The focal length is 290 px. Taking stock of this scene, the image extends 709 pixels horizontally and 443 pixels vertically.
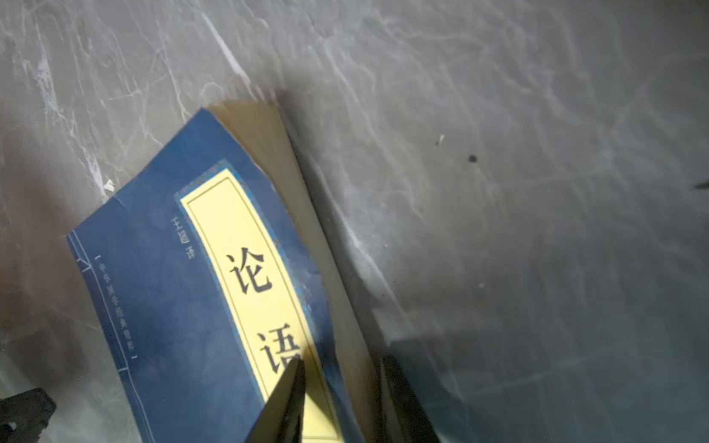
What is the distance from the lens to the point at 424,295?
9.0 cm

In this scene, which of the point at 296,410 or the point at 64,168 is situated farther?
the point at 64,168

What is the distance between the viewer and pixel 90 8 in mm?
120

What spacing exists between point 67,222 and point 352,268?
0.552ft

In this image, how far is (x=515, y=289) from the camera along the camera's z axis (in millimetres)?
81

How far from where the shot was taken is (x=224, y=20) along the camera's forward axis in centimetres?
9.8

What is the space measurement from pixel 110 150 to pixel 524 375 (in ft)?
0.61

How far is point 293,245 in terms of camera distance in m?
0.09

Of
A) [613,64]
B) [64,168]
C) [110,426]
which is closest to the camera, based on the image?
[613,64]

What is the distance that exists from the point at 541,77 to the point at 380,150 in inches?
1.72

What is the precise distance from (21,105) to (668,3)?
27.0 centimetres

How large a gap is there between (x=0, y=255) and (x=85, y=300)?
96 millimetres

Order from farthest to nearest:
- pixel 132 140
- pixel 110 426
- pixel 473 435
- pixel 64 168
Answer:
pixel 110 426 > pixel 64 168 > pixel 132 140 > pixel 473 435

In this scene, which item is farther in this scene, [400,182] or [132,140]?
[132,140]

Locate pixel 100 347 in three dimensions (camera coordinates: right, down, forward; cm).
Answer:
(-14.4, 6.7, 15.9)

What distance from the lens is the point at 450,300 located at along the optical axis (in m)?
0.09

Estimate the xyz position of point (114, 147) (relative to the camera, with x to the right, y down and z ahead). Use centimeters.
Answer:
(-11.3, -3.3, 12.9)

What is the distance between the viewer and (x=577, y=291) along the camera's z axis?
0.251ft

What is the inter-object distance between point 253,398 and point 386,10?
0.13 metres

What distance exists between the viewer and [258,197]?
0.09 meters

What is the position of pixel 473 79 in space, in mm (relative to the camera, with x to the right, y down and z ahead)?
(32, -36, 76)

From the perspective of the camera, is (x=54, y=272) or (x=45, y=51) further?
(x=54, y=272)

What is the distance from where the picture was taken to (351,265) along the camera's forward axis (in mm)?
98
